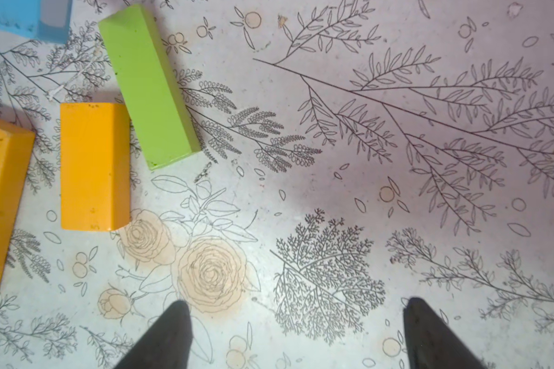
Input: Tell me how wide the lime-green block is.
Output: about 2.7 cm
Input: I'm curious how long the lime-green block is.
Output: about 7.4 cm
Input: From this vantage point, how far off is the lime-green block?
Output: about 15.5 cm
